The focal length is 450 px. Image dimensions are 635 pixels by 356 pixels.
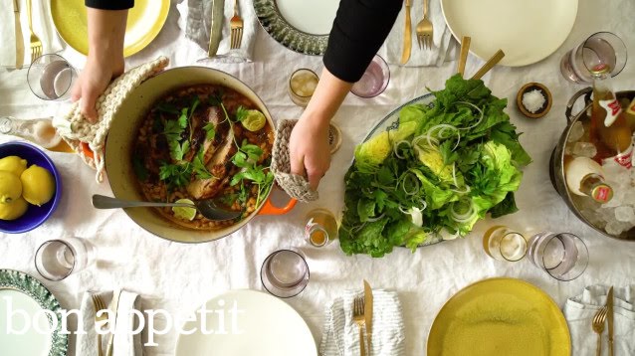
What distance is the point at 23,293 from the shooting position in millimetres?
1053

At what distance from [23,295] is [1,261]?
10 centimetres

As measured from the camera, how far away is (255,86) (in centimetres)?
107

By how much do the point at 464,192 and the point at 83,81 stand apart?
790 mm

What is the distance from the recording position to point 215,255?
105cm

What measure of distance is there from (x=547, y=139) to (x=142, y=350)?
1072 mm

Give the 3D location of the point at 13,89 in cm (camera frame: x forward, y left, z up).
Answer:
(108, 73, 21)

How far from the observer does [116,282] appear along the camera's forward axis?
1050 mm

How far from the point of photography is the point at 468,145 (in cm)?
96

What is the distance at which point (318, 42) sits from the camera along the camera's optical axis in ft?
3.42

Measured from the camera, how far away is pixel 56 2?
1.06 metres

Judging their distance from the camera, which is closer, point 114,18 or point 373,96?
point 114,18

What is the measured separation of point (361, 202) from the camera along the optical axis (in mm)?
970

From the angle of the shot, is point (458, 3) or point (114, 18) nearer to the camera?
point (114, 18)

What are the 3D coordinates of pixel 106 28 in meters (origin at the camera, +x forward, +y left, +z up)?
(0.83, 0.39, 0.28)

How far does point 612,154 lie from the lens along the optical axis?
1.00 m

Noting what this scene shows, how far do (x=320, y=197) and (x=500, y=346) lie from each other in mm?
552

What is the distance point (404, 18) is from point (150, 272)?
2.79ft

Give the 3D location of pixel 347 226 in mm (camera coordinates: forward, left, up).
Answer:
(992, -68, -107)

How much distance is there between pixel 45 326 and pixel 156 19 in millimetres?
770
